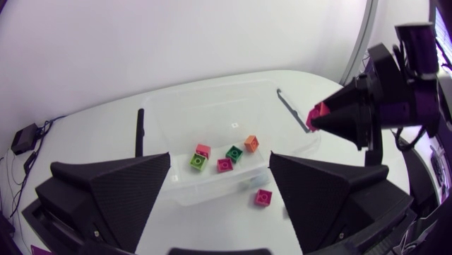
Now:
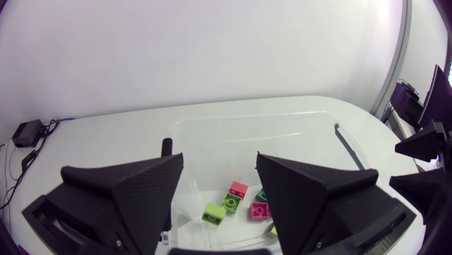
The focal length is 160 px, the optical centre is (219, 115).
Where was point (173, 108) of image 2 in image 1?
[149, 93]
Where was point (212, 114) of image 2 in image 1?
[183, 93]
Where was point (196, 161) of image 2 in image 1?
[166, 128]
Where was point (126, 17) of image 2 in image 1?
[102, 21]
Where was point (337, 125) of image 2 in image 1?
[278, 90]
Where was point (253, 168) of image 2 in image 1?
[213, 131]
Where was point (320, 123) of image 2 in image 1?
[265, 90]
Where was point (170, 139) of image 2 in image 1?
[143, 110]
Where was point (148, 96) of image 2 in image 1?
[127, 85]
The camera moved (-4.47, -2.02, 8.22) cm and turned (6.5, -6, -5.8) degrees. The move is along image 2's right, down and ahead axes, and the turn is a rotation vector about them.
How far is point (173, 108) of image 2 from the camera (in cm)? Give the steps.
Same point in image 1: (149, 93)
Lens distortion: too large to triangulate
Depth ≈ 52.4 cm
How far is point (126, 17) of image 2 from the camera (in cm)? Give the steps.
Same point in image 1: (102, 21)
Lens distortion: too large to triangulate
Depth ≈ 32.0 cm
